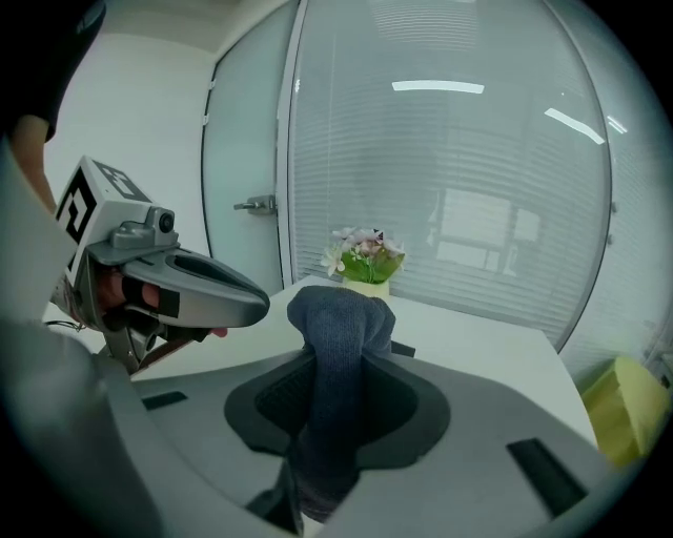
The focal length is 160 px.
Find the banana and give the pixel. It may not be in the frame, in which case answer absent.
absent
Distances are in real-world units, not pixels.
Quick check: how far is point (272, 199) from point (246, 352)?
The distance is about 0.513 metres.
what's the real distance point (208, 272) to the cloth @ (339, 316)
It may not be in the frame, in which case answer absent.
About 0.121 metres.
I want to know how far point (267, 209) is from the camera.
Point (267, 209) sits about 0.550 metres away.
